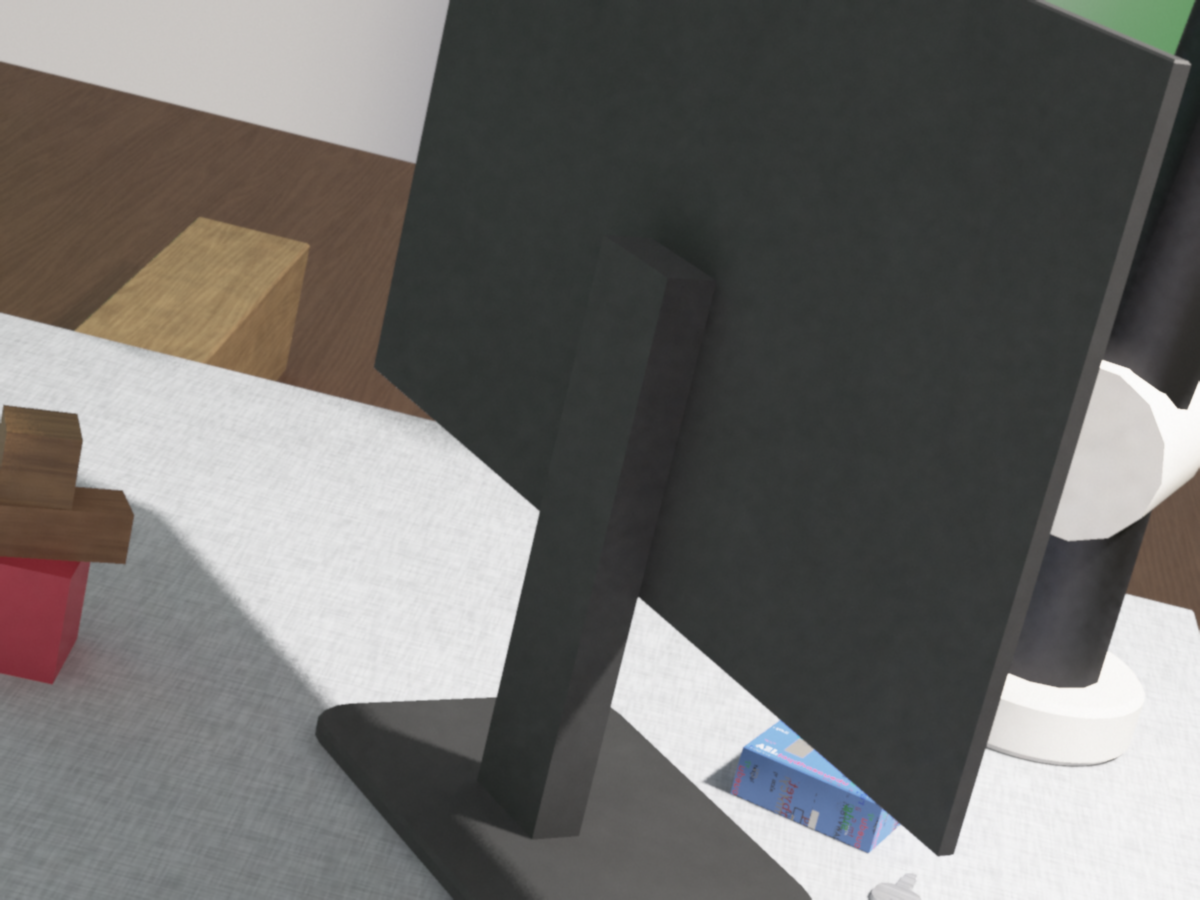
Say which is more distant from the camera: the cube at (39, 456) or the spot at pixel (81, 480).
spot at pixel (81, 480)

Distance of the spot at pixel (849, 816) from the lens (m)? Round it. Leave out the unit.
1.3

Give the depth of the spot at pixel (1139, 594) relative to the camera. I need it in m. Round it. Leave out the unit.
4.1

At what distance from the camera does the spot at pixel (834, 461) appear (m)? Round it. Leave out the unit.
1.1

